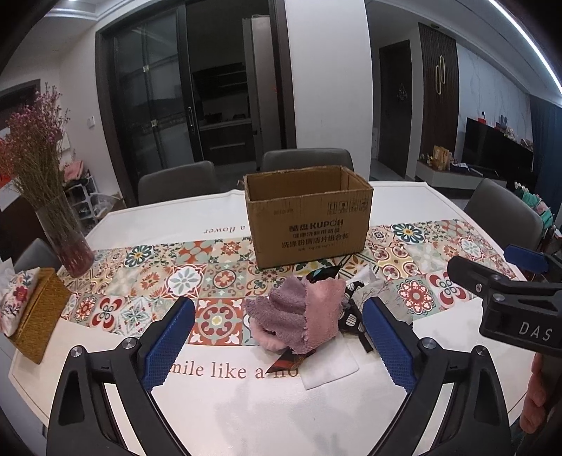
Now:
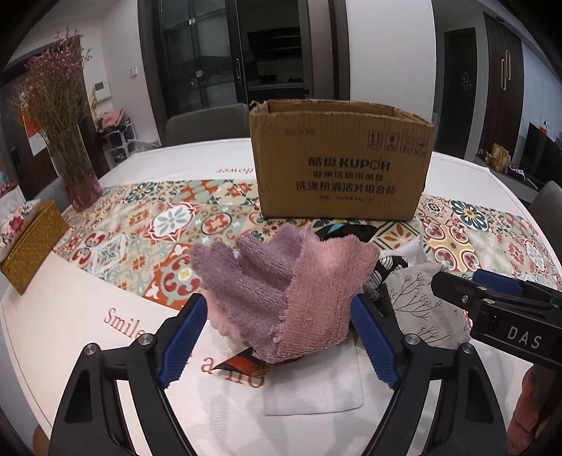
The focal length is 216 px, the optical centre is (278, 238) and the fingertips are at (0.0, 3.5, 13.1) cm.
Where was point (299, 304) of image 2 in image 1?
[312, 319]
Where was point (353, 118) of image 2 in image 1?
[317, 197]
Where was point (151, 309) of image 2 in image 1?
[200, 350]
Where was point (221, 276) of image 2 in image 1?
[268, 314]
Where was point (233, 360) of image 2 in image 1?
[277, 363]
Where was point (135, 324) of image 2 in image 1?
[191, 364]
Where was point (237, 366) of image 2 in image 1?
[281, 365]
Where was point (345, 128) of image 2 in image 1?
[312, 204]
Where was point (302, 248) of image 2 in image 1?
[306, 290]
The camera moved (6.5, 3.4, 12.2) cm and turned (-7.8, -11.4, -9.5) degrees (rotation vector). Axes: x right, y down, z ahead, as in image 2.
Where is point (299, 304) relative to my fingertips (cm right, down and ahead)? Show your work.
Match in image 1: (312, 319)
Lens distortion: small
Corrected for the turn = (312, 319) rotated by (7.8, 11.4, 9.5) degrees = (344, 298)
Disparity in x = 344 - 299 = 45 px
Pixels from centre = 344 - 278 = 66 px
Depth = (focal length × move right - pixels from centre × move ahead) / disparity = (216 × 6.5 - 66 × 12.2) / 45 = (1404 - 805.2) / 45 = 598.8 / 45 = 13.3 cm
Right of the camera ≈ 1.3 cm
Down from the camera ≈ 4.2 cm
Offset = (right, down, depth) - fingertips = (1.3, 4.2, 13.3) - (0.0, 3.5, 13.1) = (1.3, 0.7, 0.2) cm
If I closed now, would that point be between the fingertips? yes
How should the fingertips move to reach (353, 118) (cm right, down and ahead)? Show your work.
Match in image 1: (317, 197)
Lens distortion: too large to triangulate
Depth ≈ 20.1 cm
Right of the camera ≈ 8.3 cm
Down from the camera ≈ -13.2 cm
Offset = (right, down, depth) - fingertips = (8.3, -13.2, 20.1) - (0.0, 3.5, 13.1) = (8.3, -16.7, 7.0) cm
If I closed now, would that point be between the fingertips? no
